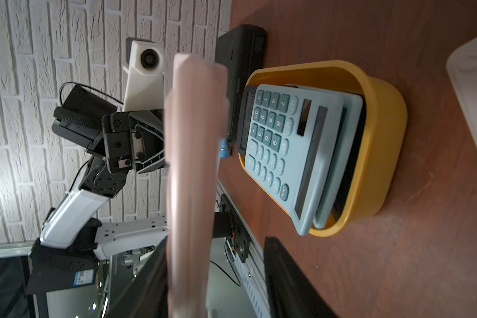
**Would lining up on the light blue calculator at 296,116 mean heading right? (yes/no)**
Yes.

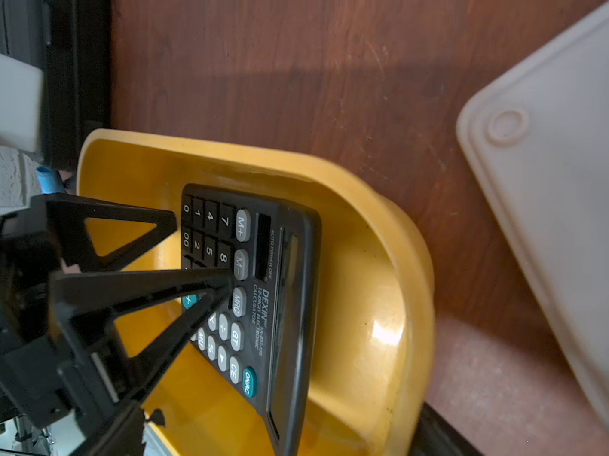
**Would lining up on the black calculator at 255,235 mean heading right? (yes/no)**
No.

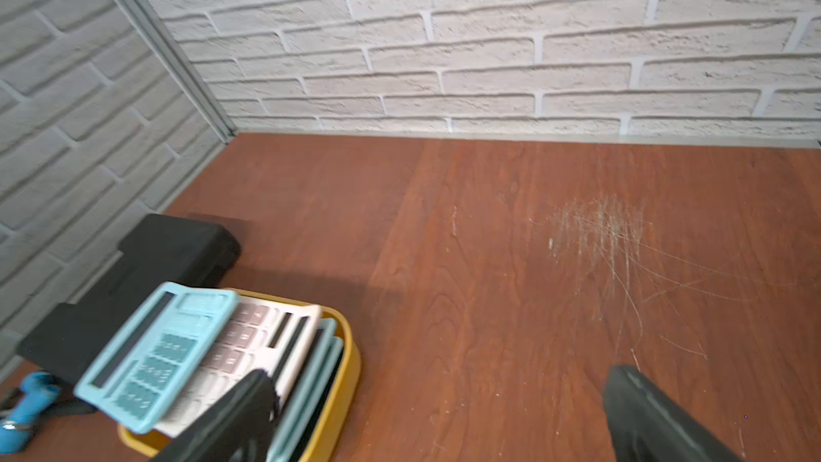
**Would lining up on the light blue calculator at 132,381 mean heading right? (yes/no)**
No.

